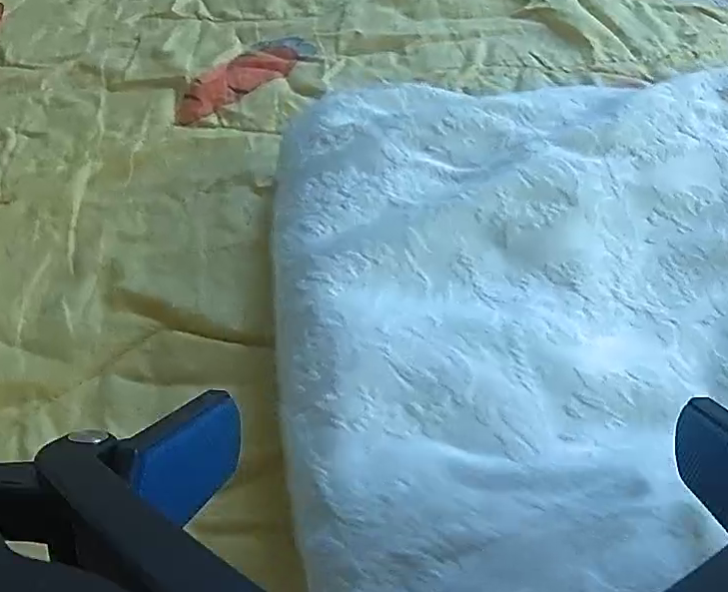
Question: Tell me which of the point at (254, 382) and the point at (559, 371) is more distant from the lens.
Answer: the point at (254, 382)

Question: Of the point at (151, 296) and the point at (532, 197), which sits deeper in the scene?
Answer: the point at (151, 296)

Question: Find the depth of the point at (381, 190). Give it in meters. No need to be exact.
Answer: 0.24 meters

